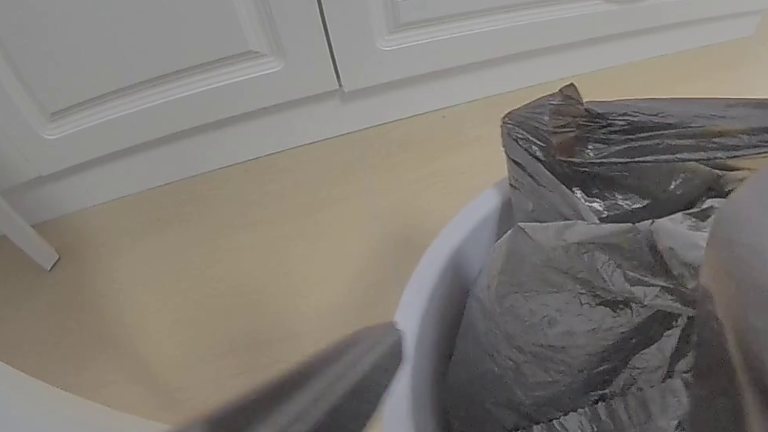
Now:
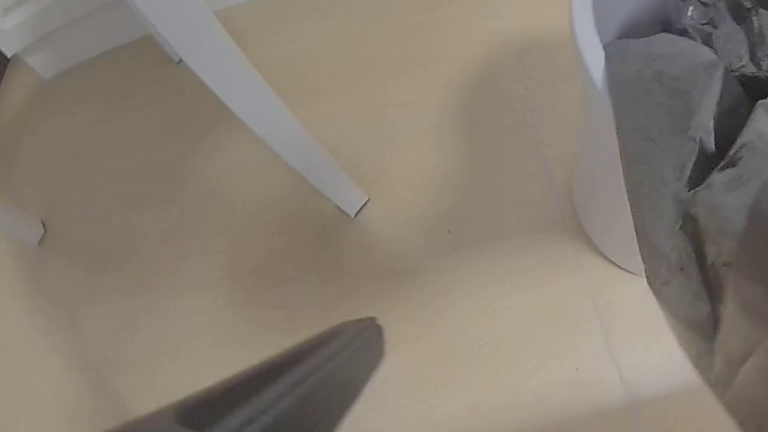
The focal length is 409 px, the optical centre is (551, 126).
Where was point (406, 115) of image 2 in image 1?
[281, 353]
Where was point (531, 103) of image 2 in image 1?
hidden
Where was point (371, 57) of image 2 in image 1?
[240, 279]
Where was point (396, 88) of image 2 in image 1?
[267, 318]
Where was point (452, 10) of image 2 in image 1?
[323, 215]
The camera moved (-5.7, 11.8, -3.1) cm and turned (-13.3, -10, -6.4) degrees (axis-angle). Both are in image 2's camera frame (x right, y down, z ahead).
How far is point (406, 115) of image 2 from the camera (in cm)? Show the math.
In image 1: (281, 353)
Lens distortion: too large to triangulate
Depth ≈ 42.2 cm
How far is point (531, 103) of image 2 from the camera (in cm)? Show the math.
In image 1: hidden, so can't triangulate
Depth ≈ 44.0 cm
